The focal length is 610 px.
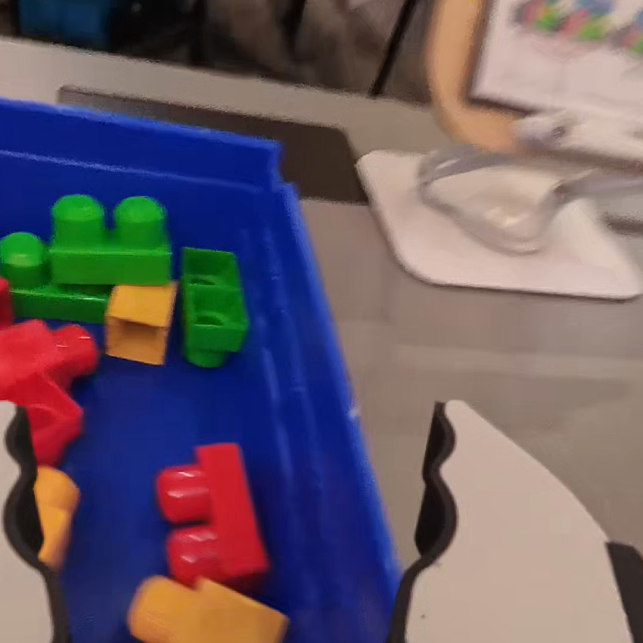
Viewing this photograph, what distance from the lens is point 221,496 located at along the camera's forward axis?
10.13 inches

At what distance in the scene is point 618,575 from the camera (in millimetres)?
82

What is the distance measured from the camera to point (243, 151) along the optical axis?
0.34 meters

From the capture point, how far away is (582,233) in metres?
0.61

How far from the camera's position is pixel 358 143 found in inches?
23.88

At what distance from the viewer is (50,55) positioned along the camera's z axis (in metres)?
0.55

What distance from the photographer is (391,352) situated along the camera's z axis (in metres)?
0.42

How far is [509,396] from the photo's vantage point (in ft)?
1.39

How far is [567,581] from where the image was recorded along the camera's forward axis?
3.15 inches
